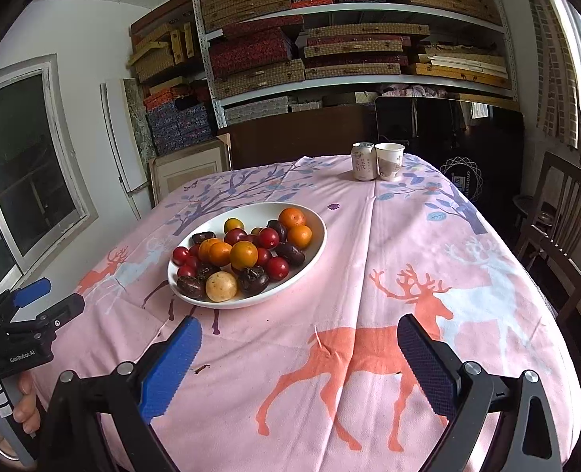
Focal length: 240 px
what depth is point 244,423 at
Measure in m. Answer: Around 0.166 metres
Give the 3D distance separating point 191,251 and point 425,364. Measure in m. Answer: Around 0.377 metres
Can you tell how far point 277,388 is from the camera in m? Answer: Around 0.197 metres
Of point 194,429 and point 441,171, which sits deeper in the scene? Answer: Point 441,171
